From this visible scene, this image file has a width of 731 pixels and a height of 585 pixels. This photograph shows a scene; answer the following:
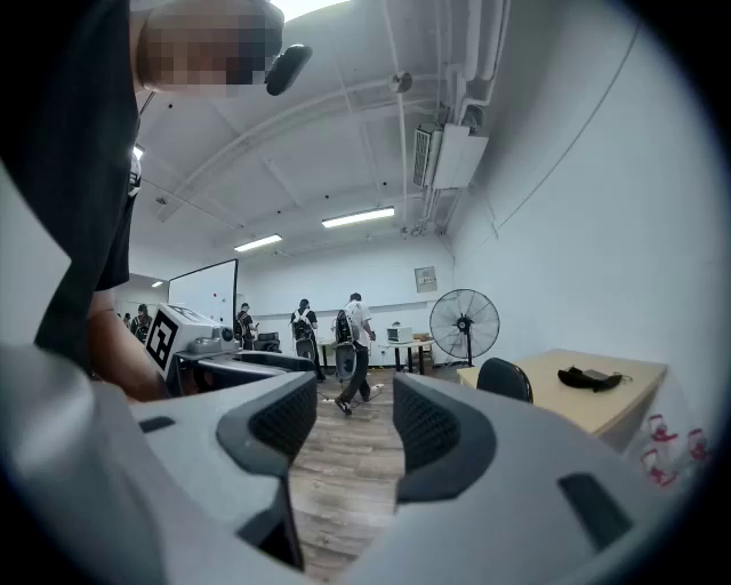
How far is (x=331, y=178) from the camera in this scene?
8.660 feet

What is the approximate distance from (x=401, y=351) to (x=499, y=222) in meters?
3.15

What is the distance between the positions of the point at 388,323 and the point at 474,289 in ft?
6.64

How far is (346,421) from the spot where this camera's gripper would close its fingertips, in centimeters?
230.7

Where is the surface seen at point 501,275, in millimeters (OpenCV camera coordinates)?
(1993, -234, 1919)

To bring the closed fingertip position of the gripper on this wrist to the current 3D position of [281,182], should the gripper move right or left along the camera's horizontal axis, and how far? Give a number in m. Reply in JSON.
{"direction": "left", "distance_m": 1.209}

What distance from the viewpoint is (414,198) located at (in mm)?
2883

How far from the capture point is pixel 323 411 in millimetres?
2085

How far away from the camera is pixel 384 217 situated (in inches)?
143.52

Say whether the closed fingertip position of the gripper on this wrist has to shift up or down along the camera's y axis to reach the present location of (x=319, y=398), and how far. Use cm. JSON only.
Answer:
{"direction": "down", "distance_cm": 165.2}

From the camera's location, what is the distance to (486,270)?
7.669 ft

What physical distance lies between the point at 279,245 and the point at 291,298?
59.34 inches

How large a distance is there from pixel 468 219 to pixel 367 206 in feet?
6.53

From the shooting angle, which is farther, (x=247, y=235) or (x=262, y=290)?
(x=262, y=290)

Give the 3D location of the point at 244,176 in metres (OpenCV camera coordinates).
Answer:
(-1.837, -1.958, 2.279)

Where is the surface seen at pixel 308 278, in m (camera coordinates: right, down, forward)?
(-1.225, -0.401, 4.516)

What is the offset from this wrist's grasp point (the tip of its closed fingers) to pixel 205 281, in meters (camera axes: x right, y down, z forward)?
(-1.338, -0.158, 1.159)

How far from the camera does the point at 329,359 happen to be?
411.8 cm

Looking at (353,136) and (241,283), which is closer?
(353,136)

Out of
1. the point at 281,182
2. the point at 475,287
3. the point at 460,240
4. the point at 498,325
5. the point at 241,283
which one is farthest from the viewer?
the point at 241,283

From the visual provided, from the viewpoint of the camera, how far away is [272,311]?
465.0 centimetres

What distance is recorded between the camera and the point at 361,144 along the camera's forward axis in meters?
2.03

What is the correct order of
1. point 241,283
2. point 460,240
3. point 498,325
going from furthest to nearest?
point 241,283 > point 460,240 > point 498,325

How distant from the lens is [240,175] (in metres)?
2.23

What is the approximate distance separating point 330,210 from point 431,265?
8.618 feet

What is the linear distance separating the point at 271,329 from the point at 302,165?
4199 millimetres

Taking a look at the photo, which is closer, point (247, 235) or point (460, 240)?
point (460, 240)
